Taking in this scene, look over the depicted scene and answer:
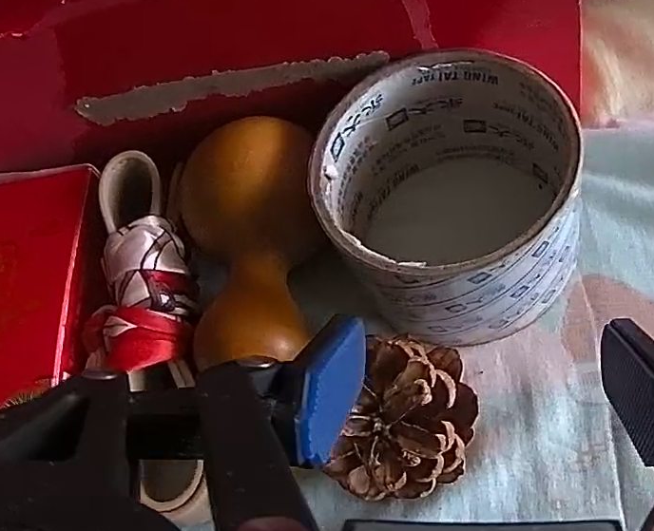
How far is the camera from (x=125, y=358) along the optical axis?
237mm

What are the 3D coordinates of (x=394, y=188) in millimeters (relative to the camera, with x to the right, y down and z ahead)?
(26, -30, 275)

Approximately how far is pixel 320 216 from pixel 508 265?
2.25 inches

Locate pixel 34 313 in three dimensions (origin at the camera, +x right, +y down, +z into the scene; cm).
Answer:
(-11.0, 2.1, 24.9)

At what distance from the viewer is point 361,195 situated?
0.845ft

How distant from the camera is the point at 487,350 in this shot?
0.24 metres

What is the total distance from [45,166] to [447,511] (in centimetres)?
20.9

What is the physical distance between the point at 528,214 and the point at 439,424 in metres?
0.09

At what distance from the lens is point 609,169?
250 mm

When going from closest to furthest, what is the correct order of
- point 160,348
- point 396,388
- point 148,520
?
1. point 148,520
2. point 396,388
3. point 160,348

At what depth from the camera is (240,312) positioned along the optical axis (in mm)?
233

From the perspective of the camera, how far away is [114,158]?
26.3cm

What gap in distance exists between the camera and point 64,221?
10.38 inches

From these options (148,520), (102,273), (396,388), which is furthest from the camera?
(102,273)

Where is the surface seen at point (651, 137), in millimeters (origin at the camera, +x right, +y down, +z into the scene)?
(123, -47, 247)

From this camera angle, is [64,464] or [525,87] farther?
[525,87]

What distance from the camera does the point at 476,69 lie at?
8.97 inches

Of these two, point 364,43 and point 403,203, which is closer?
point 364,43

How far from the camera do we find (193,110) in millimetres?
259

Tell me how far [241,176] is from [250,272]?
0.106ft

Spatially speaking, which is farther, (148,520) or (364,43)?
(364,43)

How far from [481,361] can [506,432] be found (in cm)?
2.7

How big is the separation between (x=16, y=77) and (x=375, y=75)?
0.440ft
